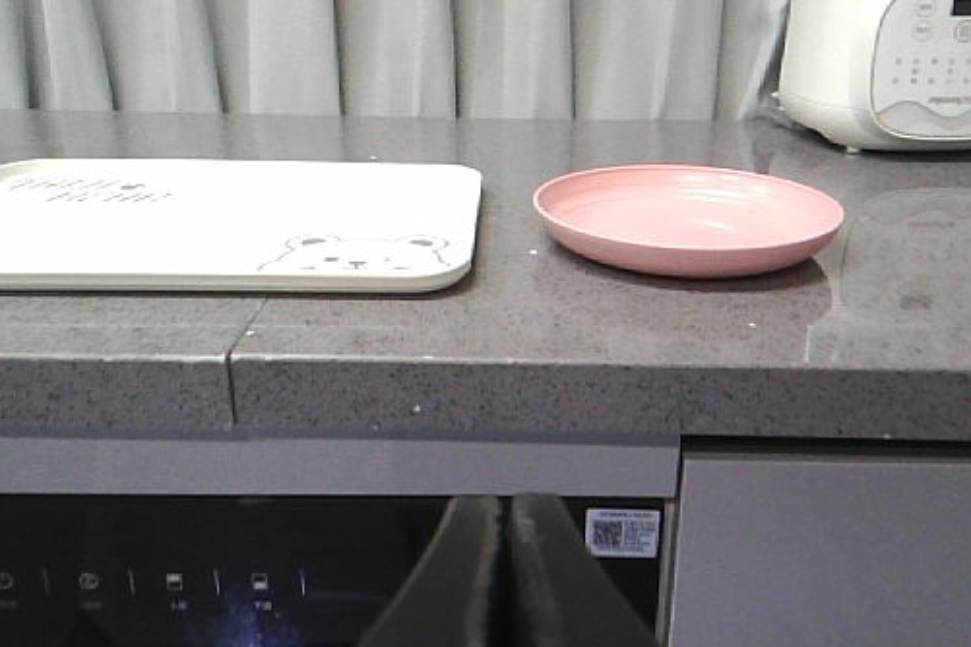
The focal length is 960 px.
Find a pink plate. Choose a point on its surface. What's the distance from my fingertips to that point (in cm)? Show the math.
Where the fingertips would meet: at (507, 563), depth: about 12.0 cm
Pink plate: at (694, 221), depth: about 66.0 cm
Forward = object depth - fingertip depth = 66.0 - 12.0 = 54.0 cm
Right of the fingertips: about 12.9 cm
Down from the fingertips: about -10.1 cm
Straight-line distance = sqrt(forward^2 + right^2 + down^2) = sqrt(54.0^2 + 12.9^2 + (-10.1)^2) = 56.4 cm
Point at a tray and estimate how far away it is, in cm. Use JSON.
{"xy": [183, 225], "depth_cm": 65.0}
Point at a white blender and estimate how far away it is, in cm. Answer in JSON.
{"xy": [915, 45], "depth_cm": 81.3}
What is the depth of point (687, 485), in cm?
49.9
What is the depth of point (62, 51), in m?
1.03
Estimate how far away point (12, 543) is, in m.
0.52
